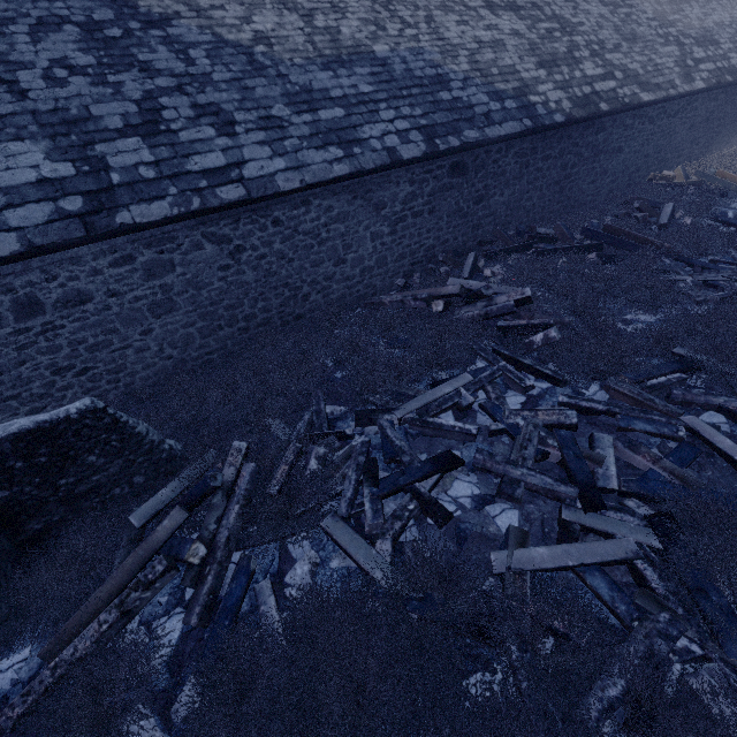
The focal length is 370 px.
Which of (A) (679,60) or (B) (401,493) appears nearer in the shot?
(B) (401,493)

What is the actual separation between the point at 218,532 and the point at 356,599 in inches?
67.0

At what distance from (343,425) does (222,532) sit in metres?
2.10

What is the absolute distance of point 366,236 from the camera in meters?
7.77

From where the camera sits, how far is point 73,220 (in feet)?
16.5

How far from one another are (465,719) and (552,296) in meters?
6.64

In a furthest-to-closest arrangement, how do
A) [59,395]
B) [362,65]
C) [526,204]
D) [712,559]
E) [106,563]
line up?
[526,204] → [362,65] → [59,395] → [106,563] → [712,559]

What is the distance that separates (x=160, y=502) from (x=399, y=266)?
6.62 m

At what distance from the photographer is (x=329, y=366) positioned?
6402 mm

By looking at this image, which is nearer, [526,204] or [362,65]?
[362,65]

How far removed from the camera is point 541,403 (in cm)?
530

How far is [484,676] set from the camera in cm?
273

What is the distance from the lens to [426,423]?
5.08 m

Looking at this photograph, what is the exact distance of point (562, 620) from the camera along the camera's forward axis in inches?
121

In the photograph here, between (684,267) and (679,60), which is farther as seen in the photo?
(679,60)

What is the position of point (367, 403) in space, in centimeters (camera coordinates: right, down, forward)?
(-1, 55, 575)

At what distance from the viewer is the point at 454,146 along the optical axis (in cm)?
779

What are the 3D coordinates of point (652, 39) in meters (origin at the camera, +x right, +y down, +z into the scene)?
(9.56, -11.08, 12.41)

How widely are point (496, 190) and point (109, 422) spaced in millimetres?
9518

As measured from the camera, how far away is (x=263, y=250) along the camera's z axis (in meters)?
6.68

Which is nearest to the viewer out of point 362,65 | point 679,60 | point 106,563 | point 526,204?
point 106,563

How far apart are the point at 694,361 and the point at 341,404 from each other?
5.25m

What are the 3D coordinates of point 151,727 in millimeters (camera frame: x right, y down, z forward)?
(-1720, 2842, 2920)
